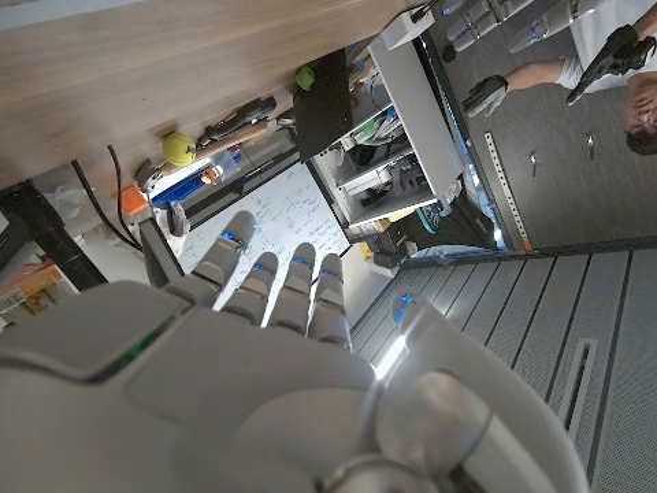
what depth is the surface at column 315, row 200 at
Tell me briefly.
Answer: Looks like 231 cm.
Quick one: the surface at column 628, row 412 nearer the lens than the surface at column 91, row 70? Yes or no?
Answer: no
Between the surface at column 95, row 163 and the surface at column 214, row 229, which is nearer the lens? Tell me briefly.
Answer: The surface at column 95, row 163 is in front.
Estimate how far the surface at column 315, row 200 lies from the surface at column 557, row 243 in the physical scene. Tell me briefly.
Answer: Roughly 181 cm.
